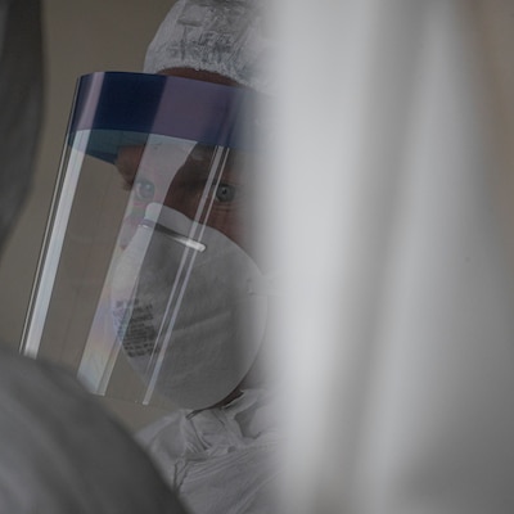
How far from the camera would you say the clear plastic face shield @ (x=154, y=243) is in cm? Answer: 103
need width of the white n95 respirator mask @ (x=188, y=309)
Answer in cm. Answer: 14
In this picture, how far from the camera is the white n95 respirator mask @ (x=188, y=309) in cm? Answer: 105
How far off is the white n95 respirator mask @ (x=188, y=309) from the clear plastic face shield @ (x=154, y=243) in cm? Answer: 5
